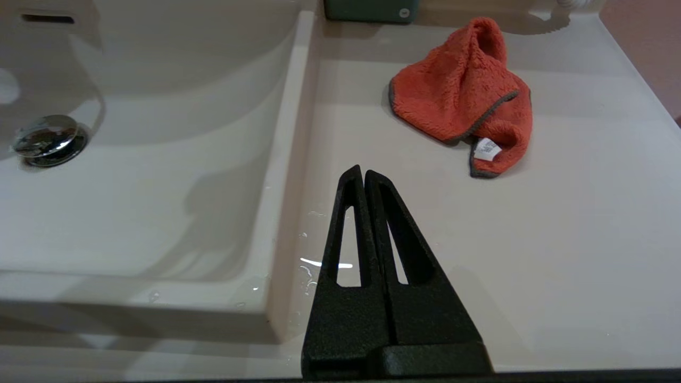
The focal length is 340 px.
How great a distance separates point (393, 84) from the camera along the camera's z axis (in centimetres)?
32.7

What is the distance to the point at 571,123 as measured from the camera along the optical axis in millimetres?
320

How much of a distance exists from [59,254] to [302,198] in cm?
22.4

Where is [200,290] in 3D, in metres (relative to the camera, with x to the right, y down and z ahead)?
(-0.075, 0.051, 0.182)

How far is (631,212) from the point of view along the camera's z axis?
27.0cm

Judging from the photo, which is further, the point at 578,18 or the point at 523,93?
the point at 578,18

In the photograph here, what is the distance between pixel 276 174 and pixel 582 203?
0.243 m

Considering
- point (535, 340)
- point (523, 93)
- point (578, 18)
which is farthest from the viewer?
point (578, 18)

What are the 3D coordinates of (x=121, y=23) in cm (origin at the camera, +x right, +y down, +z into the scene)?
(-23.9, -18.5, 36.5)

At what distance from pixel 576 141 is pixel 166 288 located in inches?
13.65

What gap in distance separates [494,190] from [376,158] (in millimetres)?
101

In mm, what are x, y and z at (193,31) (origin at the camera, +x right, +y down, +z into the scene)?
(-157, -172, 358)

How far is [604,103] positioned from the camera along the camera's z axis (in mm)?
334

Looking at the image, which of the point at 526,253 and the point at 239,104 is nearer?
the point at 526,253

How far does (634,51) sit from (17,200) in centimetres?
67.6

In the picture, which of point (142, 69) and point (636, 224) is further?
point (142, 69)

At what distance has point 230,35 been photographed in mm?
355

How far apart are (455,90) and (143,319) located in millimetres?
284

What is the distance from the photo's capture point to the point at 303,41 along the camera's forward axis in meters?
0.299

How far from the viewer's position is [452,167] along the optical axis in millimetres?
293

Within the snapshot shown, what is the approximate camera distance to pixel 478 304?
0.232 metres

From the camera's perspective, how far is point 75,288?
0.598 feet

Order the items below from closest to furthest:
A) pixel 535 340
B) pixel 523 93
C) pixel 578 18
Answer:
pixel 535 340, pixel 523 93, pixel 578 18
